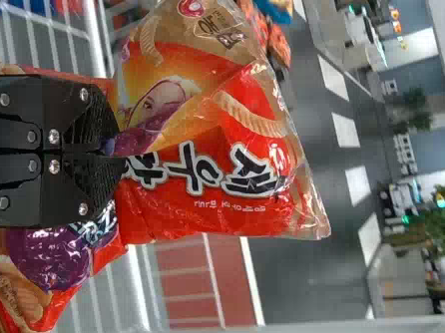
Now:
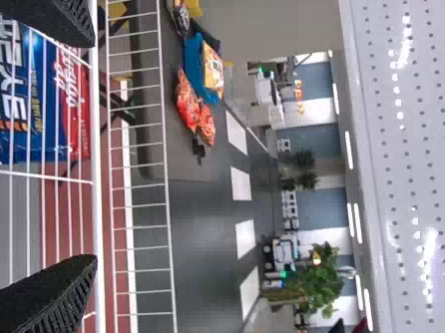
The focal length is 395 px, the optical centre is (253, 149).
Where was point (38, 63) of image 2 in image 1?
out of view
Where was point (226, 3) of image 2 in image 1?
out of view
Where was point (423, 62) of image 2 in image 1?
out of view
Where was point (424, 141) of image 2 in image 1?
out of view
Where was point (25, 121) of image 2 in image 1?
out of view
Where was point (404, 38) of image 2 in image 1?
out of view
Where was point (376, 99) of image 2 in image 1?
out of view
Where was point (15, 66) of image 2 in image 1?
out of view
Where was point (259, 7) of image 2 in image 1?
out of view
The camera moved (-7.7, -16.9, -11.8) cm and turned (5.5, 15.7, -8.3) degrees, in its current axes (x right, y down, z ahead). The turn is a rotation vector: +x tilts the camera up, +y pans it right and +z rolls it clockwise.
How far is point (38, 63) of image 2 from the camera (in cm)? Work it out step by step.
Match in image 1: out of view, so can't triangulate
Estimated depth ~ 47.4 cm
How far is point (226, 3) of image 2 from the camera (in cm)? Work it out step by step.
Match in image 1: out of view, so can't triangulate
Estimated depth ~ 179.3 cm
